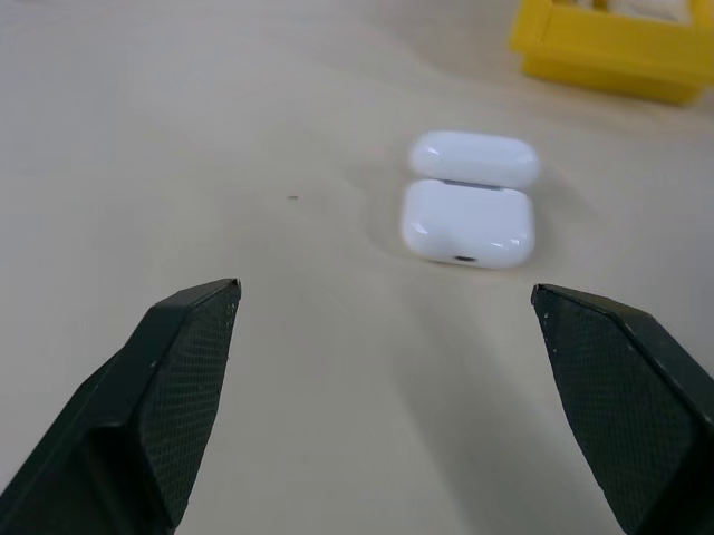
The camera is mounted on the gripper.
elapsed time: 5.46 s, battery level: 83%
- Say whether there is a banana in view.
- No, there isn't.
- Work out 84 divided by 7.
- 12
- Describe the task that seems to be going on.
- Possibly picking up the small white case
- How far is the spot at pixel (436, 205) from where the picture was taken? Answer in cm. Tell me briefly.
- 16.2 centimeters from the camera.
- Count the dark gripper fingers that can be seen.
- There are two dark gripper fingers.
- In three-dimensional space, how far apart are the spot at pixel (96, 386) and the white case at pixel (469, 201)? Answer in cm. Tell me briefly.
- Around 13.5 centimeters.
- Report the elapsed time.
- 5.46 s
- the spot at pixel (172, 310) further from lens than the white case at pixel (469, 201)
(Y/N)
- N
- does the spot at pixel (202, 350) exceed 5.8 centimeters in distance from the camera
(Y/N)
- Y
